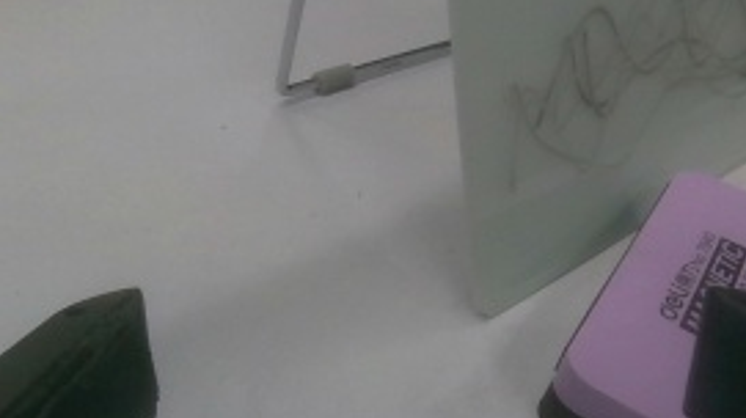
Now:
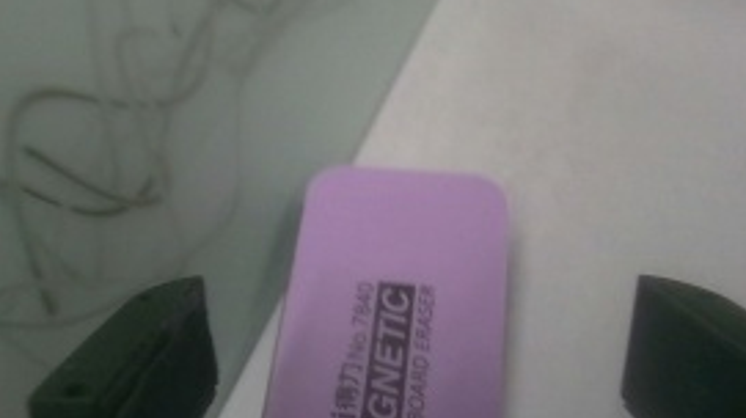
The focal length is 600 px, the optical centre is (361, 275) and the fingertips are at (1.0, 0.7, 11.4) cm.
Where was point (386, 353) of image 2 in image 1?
[720, 272]
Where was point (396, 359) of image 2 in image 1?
[727, 277]
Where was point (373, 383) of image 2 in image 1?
[706, 282]
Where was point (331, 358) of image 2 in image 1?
[676, 259]
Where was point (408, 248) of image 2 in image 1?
out of view
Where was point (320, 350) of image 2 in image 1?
[669, 251]
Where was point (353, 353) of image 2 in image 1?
[694, 262]
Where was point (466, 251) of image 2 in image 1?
out of view
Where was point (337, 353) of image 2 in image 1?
[681, 258]
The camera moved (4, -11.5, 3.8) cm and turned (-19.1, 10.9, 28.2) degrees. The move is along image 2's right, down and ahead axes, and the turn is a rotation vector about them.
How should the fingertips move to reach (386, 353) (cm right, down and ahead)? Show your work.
Same point in image 1: (720, 272)
Lens distortion: small
With the camera's turn undone = (720, 272) rotated by (19.1, -10.9, -28.2) degrees = (518, -69)
Parallax in y = -69 - 353 = -422 px
Pixels from centre = -69 - 275 = -344 px
Depth = (focal length * move down - pixels from centre * move ahead) / parallax = (600 * (-11.5) - (-344) * 3.8) / (-422) = (-6900 - (-1307.2)) / (-422) = -5592.8 / (-422) = 13.3 cm
Right of the camera = (x - centre x) * depth / focal length = (386 - 361) * 13.3 / 600 = 0.6 cm
Down from the camera = (y - centre y) * depth / focal length = (353 - 275) * 13.3 / 600 = 1.7 cm
From the fingertips = (right, down, depth) - fingertips = (0.6, 1.7, 13.3) - (1.0, 0.7, 11.4) = (-0.4, 1.0, 1.9) cm
If I closed now, would that point be between the fingertips? maybe
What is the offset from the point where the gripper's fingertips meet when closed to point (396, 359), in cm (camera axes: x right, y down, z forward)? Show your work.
Same point in image 1: (727, 277)
Lens distortion: small
With the camera's turn undone = (727, 277) rotated by (19.1, -10.9, -28.2) degrees = (526, -67)
Parallax in y = -67 - 359 = -426 px
Pixels from centre = -67 - 275 = -342 px
Depth = (focal length * move down - pixels from centre * move ahead) / parallax = (600 * (-11.5) - (-342) * 3.8) / (-426) = (-6900 - (-1299.6)) / (-426) = -5600.4 / (-426) = 13.1 cm
Right of the camera = (x - centre x) * depth / focal length = (396 - 361) * 13.1 / 600 = 0.8 cm
Down from the camera = (y - centre y) * depth / focal length = (359 - 275) * 13.1 / 600 = 1.8 cm
From the fingertips = (right, down, depth) - fingertips = (0.8, 1.8, 13.1) - (1.0, 0.7, 11.4) = (-0.2, 1.1, 1.7) cm
If I closed now, would that point be between the fingertips? maybe
